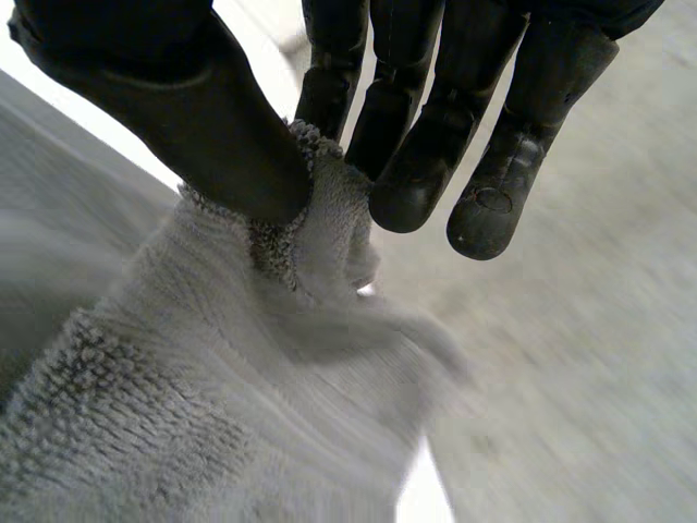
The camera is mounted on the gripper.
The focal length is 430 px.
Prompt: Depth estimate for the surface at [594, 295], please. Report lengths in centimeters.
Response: 51.9 cm

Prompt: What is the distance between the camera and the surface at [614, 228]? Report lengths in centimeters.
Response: 52.5 cm

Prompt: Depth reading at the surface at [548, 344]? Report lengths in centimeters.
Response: 53.0 cm

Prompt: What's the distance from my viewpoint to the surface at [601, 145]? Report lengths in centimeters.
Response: 55.3 cm

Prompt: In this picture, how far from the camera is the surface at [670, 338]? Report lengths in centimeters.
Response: 47.4 cm

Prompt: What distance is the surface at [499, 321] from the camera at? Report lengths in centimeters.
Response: 56.3 cm

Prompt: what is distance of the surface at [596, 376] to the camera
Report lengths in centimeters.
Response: 49.9 cm

